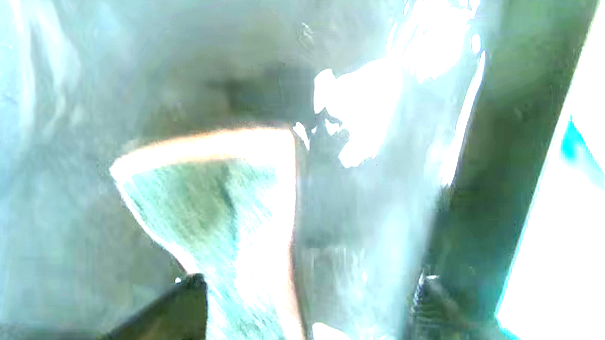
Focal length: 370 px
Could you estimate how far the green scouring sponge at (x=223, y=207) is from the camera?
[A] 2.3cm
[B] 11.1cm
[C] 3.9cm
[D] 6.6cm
B

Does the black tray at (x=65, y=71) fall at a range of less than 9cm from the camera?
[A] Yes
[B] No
B

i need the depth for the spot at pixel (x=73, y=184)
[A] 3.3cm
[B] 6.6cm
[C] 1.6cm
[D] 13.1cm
D

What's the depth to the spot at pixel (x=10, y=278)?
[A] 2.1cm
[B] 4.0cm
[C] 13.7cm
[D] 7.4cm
C

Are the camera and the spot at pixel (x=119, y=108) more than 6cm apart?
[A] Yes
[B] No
A

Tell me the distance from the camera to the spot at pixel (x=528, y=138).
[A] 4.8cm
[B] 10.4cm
B

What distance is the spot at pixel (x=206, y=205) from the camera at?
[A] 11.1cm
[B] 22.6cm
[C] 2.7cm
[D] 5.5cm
A

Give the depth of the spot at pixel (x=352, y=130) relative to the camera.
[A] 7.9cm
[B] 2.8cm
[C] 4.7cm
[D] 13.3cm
D

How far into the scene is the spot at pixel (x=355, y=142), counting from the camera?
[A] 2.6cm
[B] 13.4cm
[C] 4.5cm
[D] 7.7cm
B

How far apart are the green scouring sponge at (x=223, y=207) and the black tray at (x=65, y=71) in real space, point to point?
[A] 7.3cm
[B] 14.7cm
A

